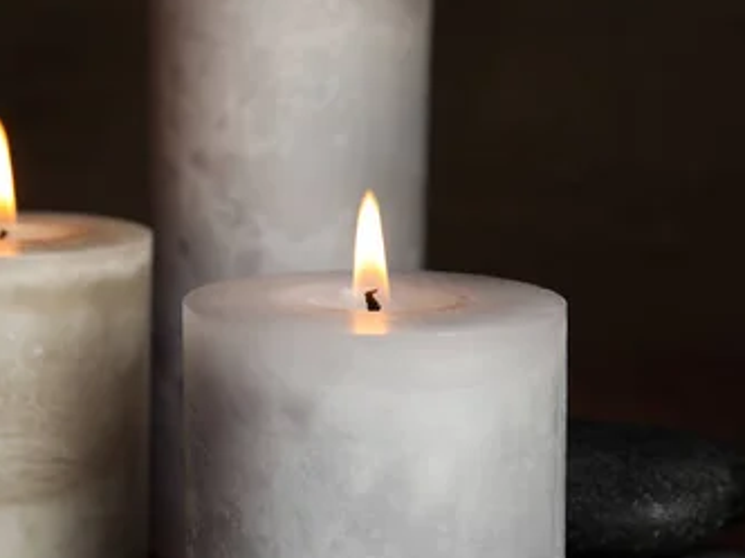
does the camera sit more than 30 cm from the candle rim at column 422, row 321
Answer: yes
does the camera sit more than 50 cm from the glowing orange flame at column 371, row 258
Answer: yes
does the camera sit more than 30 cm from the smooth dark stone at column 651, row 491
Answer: yes
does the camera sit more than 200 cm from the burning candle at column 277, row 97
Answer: no
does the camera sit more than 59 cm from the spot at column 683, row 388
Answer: yes
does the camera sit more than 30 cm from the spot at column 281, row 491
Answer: yes
